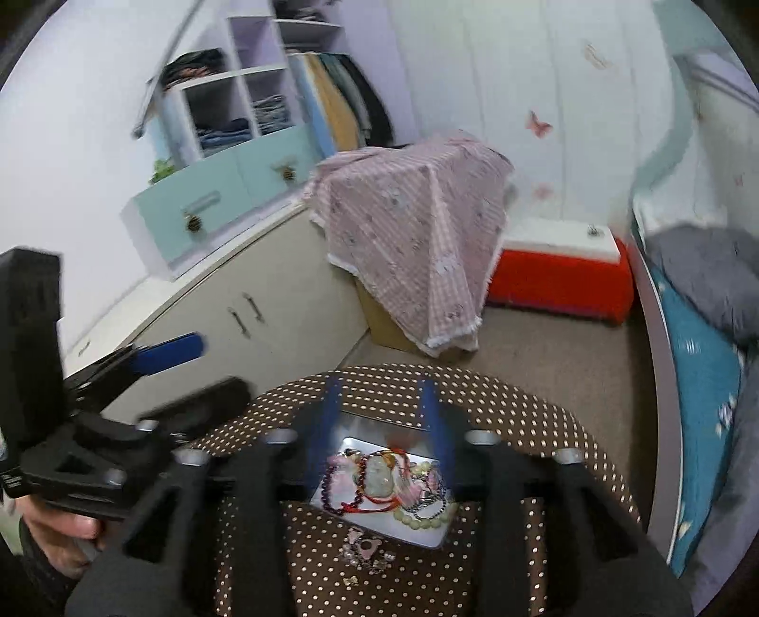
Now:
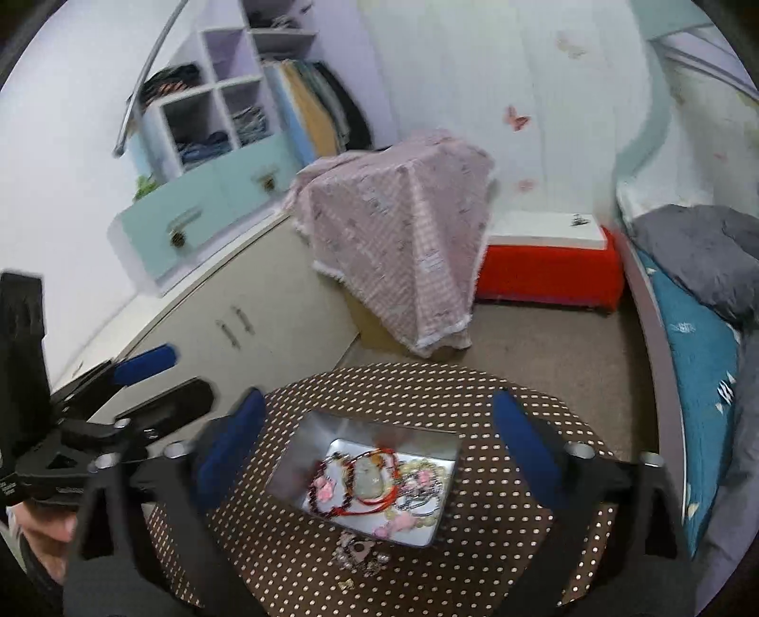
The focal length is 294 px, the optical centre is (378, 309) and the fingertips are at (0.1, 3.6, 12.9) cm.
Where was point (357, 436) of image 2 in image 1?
[369, 435]
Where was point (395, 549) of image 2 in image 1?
[402, 549]
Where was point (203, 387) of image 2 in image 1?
[240, 387]
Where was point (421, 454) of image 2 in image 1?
[432, 456]
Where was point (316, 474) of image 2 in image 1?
[328, 471]
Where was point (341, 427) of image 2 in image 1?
[353, 425]
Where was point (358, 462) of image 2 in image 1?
[370, 460]
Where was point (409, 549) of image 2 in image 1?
[414, 549]
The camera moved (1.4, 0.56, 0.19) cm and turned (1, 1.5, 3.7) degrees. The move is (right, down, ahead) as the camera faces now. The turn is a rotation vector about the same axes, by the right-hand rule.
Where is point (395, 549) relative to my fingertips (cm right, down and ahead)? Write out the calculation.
Match in image 1: (402, 549)
Lens distortion: too large to triangulate
Depth by eye ≈ 18.7 cm
Right of the camera ≈ 1.5 cm
Down from the camera ≈ 20.4 cm
From the fingertips = (right, down, depth) - fingertips = (1.5, 20.4, 18.7) - (0.1, 3.6, 12.9) = (1.4, 16.8, 5.8) cm
Between the fingers? no
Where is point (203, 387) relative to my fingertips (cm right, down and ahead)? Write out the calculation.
Match in image 1: (240, 387)
Lens distortion: too large to triangulate
Depth by eye ≈ 11.4 cm
Right of the camera ≈ -8.0 cm
Down from the camera ≈ 3.5 cm
From the fingertips = (right, down, depth) - fingertips = (-8.0, 3.5, 11.4) - (0.1, 3.6, 12.9) = (-8.1, -0.1, -1.5) cm
Between the fingers? no
